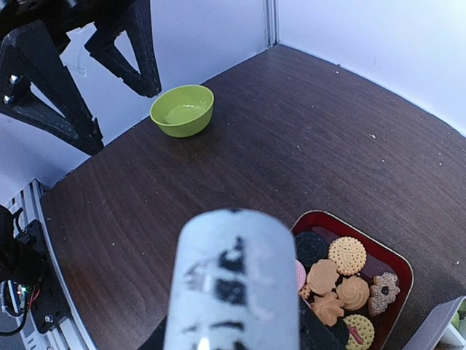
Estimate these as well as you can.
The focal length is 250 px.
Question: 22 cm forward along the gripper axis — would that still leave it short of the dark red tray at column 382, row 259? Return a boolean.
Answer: False

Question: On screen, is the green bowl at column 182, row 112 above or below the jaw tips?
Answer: Above.

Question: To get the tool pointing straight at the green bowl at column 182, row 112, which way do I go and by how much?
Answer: Left: 10.5 cm and up: 1.1 cm.

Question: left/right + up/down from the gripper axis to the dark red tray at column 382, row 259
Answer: Right: 17.7 cm and down: 11.1 cm.

